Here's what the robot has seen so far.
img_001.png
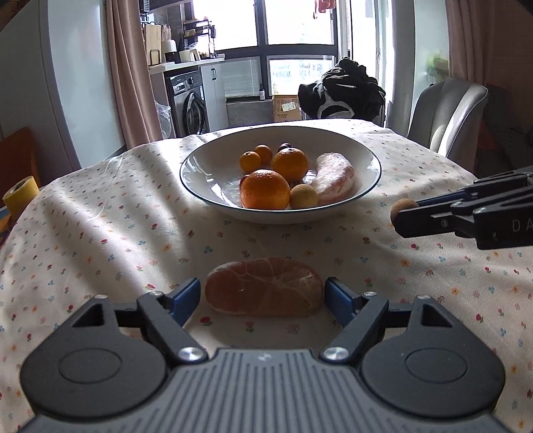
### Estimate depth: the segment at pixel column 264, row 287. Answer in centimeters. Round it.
The camera is 14 centimetres from the segment at pixel column 264, row 287.

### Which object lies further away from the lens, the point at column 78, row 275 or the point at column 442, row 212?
Looks like the point at column 78, row 275.

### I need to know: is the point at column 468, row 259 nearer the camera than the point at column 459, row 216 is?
no

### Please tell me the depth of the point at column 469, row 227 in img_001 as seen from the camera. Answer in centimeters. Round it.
9 centimetres or so.

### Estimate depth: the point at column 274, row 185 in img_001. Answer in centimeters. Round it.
The point at column 274, row 185 in img_001 sits about 20 centimetres away.

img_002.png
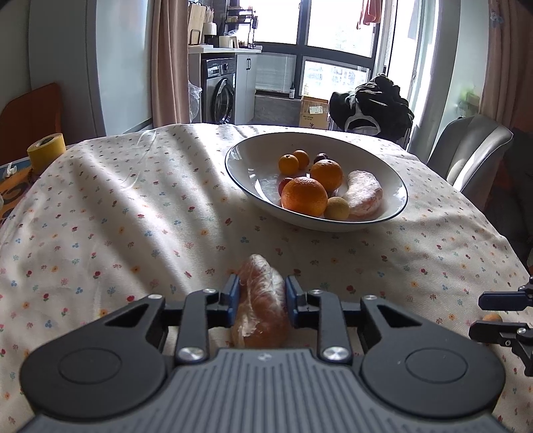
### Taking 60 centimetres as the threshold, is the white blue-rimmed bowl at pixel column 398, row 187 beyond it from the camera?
no

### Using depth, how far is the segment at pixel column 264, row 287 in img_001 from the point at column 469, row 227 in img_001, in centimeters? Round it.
~12 centimetres

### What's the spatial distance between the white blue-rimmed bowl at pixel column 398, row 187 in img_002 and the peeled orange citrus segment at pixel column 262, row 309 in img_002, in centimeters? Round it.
It comes to 22 centimetres.

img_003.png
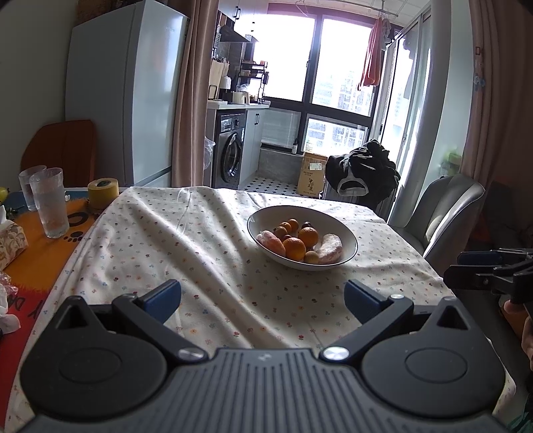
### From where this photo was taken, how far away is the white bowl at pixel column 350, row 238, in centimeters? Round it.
It's 46 centimetres away.

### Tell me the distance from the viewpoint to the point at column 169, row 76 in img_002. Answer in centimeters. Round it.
Roughly 96 centimetres from the viewpoint.

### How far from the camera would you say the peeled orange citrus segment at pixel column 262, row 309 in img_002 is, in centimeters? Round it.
It's roughly 12 centimetres from the lens.

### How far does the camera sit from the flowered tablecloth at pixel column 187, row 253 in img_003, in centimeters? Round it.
About 38 centimetres.

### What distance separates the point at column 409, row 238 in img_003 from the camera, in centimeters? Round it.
The depth is 123 centimetres.

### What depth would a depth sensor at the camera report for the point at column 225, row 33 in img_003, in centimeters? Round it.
Depth: 164 centimetres.

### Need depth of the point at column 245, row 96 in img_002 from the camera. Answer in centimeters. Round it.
227 centimetres.

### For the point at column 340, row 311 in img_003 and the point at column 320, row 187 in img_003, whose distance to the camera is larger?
The point at column 320, row 187 in img_003.

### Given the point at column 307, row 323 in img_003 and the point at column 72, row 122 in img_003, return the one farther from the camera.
The point at column 72, row 122 in img_003 lies farther out.

